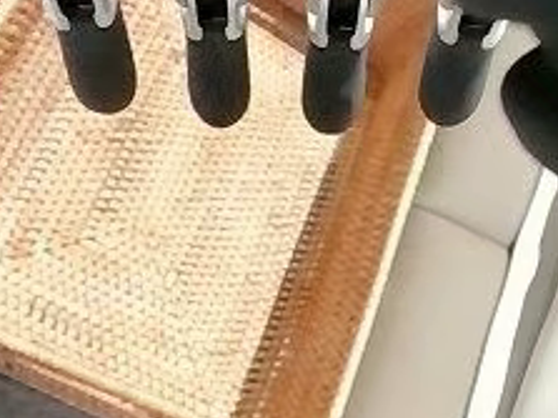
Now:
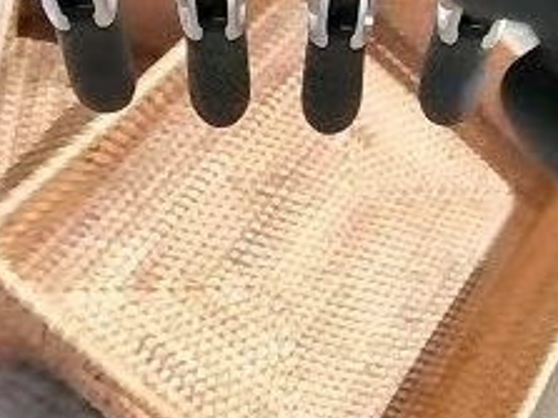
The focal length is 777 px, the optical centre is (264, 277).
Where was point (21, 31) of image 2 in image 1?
out of view
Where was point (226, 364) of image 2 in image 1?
[116, 305]
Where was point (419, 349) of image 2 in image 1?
[291, 250]
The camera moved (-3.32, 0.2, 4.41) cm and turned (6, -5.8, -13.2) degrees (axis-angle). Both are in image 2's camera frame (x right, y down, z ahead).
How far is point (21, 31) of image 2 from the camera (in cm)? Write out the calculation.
Same point in image 1: out of view, so can't triangulate
Estimated depth ≈ 62.6 cm
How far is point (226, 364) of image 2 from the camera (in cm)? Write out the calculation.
Same point in image 1: (116, 305)
Lens distortion: small
Corrected for the turn = (116, 305) rotated by (-6, 5.8, 13.2) degrees = (183, 360)
Disparity in x = 183 − 226 = -43 px
Pixels from centre = 183 − 264 = -81 px
Depth = (focal length × move right − pixels from centre × move ahead) ÷ disparity = (777 × (-3.32) − (-81) × 4.41) ÷ (-43) = (-2579.64 − (-357.21)) ÷ (-43) = -2222.43 ÷ (-43) = 51.7 cm
